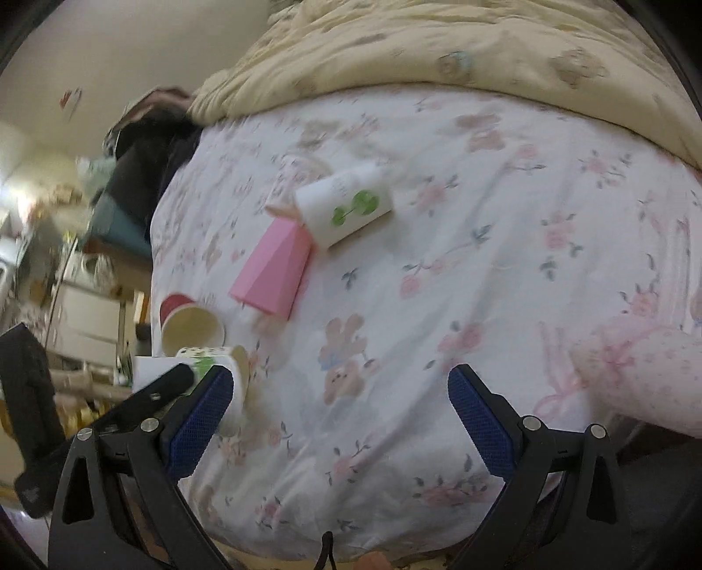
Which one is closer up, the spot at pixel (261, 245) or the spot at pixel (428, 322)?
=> spot at pixel (428, 322)
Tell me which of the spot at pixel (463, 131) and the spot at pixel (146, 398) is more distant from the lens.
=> spot at pixel (463, 131)
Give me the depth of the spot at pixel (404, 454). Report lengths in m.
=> 0.168
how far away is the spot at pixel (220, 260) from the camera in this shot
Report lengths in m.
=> 0.394
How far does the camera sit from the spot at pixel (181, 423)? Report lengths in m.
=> 0.068
